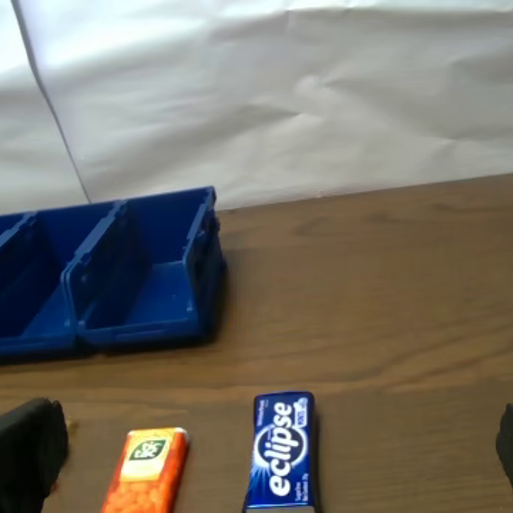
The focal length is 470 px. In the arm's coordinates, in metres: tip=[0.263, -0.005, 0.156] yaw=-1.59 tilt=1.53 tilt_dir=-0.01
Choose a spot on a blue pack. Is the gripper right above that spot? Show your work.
Blue pack: pixel (281, 449)
Spot straight below the gripper: below the picture
Gap right in the picture: about -0.027 m
Gap up in the picture: about 0.097 m
Picture right, in the arm's axes = (cos(yaw), sin(yaw)) = (cos(-1.59), sin(-1.59)) = (-0.019, -1.000)
Picture up, in the arm's axes = (-sin(yaw), cos(yaw)) = (1.000, -0.019)
Move = gap right * picture right + gap up * picture up = -0.027 * (-0.019, -1.000) + 0.097 * (1.000, -0.019) = (0.098, 0.025) m
Goal = tip + move = (0.263, -0.005) + (0.098, 0.025) = (0.361, 0.020) m
Distance to move = sqrt(0.098^2 + 0.025^2) = 0.101 m
Lined up (within 0.02 m)? 0.101 >= 0.02, so no
